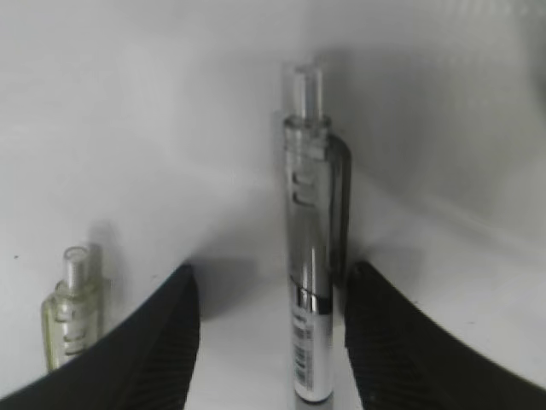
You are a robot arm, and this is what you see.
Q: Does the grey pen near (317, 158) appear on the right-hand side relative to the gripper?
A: Yes.
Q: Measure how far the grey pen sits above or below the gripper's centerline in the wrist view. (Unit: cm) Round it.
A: up 4
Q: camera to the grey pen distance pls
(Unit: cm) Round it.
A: 9
